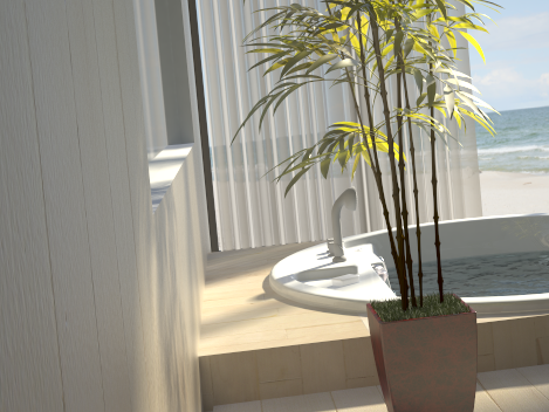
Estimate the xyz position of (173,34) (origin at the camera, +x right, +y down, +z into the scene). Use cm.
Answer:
(-36, -61, 369)

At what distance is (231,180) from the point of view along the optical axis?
462 centimetres

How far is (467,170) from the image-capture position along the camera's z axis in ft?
15.4

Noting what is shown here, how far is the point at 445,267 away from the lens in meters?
3.95

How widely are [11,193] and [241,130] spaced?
4.03m

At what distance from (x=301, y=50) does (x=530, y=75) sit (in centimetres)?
1336

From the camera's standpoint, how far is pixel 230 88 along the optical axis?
460cm

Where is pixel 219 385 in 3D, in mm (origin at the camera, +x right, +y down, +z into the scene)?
(-131, 434, 2588)

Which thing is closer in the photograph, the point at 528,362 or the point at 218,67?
the point at 528,362

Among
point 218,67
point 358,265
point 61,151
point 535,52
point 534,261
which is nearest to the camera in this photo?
point 61,151

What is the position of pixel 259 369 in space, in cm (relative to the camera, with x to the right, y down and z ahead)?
(-3, 40, 259)

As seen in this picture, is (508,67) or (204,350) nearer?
(204,350)

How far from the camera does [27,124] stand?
0.63 meters

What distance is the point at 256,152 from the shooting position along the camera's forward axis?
4.60 m

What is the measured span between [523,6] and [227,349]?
13.2 meters

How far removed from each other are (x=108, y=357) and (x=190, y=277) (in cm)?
160

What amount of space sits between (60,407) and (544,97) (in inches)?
588

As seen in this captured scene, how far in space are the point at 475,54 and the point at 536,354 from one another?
42.0 ft

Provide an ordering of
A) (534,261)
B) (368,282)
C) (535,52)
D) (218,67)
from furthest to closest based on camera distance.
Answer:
(535,52) → (218,67) → (534,261) → (368,282)

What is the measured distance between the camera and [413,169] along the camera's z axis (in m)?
2.15

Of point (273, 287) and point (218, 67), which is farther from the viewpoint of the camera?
point (218, 67)

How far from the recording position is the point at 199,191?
382cm

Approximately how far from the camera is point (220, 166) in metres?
4.62
